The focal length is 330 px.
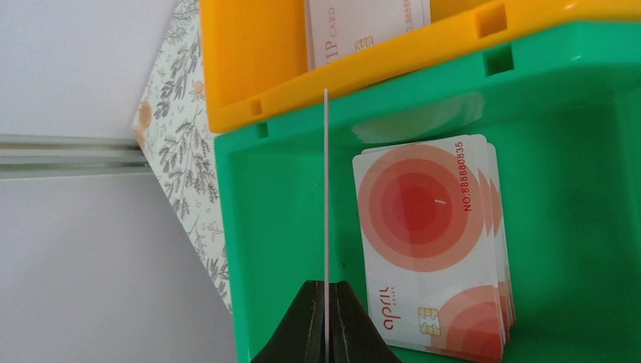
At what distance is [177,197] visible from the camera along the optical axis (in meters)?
0.326

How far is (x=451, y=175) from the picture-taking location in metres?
0.128

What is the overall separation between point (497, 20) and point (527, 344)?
0.130 meters

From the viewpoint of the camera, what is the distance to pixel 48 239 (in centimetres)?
28.4

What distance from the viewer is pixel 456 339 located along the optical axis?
13.0 cm

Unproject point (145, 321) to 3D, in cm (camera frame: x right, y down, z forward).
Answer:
(-15.3, 12.2, 28.2)

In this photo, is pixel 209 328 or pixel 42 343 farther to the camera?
pixel 209 328

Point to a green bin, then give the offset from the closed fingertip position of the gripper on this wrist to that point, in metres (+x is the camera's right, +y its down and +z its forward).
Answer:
(287, 228), offset (-0.019, -0.011, 0.070)

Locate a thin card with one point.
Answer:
(326, 190)

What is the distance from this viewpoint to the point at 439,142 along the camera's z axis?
131mm

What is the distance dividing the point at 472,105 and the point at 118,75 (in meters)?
0.348

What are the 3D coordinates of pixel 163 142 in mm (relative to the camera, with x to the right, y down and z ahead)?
(-163, -39, 336)

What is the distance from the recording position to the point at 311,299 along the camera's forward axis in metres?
0.077

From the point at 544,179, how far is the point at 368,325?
0.121 m

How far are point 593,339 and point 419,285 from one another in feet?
0.244

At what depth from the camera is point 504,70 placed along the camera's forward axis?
8.6cm

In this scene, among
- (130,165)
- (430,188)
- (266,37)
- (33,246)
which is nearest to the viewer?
(430,188)

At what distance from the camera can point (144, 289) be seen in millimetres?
301

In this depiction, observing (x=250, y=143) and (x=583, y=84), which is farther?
(x=250, y=143)

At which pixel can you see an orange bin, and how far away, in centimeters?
[243, 53], 15.8 centimeters
